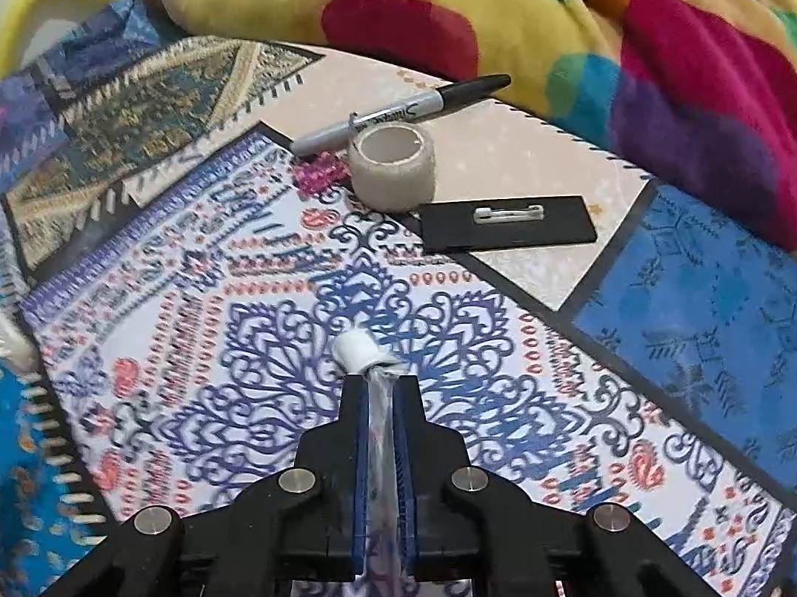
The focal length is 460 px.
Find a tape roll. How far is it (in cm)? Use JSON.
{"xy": [390, 157], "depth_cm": 19.0}
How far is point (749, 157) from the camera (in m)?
0.183
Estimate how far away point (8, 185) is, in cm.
27.3
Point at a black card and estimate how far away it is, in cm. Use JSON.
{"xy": [530, 221], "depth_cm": 18.2}
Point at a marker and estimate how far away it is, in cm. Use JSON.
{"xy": [452, 98], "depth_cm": 23.0}
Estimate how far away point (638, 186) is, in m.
0.189
